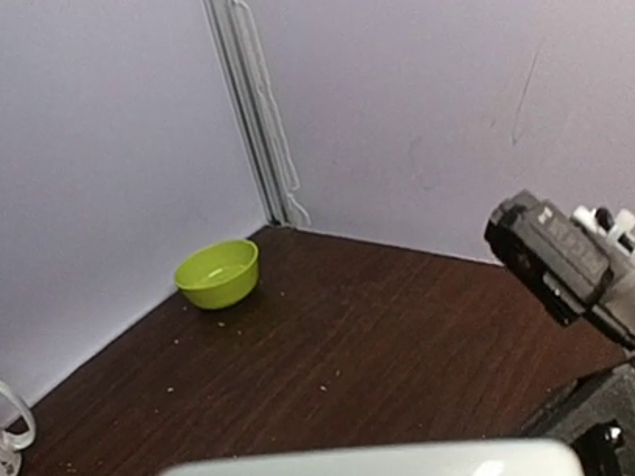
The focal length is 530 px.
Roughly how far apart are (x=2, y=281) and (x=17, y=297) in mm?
29

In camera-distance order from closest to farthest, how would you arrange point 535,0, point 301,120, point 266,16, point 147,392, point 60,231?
point 535,0, point 147,392, point 60,231, point 266,16, point 301,120

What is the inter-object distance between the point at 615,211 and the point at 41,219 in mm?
677

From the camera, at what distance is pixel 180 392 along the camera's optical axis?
52.5 centimetres

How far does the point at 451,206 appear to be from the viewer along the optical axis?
0.679 meters

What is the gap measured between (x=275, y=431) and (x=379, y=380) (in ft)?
0.354

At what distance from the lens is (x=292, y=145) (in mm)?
817

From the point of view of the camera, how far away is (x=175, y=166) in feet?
2.412

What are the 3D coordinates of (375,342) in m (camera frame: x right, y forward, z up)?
(0.058, 0.523, -0.106)

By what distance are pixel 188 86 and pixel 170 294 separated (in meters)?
0.302

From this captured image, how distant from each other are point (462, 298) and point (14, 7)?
62.7 centimetres

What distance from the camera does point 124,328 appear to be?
0.685 m

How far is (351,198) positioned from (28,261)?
0.464 m

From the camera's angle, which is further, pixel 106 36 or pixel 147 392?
pixel 106 36

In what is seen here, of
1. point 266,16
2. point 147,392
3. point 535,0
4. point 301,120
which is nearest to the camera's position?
point 535,0

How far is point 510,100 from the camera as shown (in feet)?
1.819

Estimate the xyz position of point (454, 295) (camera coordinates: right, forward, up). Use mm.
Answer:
(150, 559, -62)

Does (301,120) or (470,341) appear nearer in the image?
(470,341)

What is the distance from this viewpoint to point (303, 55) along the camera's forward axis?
712 mm

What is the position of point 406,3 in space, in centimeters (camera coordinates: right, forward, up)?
(10.1, 57.5, 27.8)

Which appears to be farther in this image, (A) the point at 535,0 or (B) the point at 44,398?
(B) the point at 44,398

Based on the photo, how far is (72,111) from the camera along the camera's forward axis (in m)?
0.607

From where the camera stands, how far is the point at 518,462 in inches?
2.37
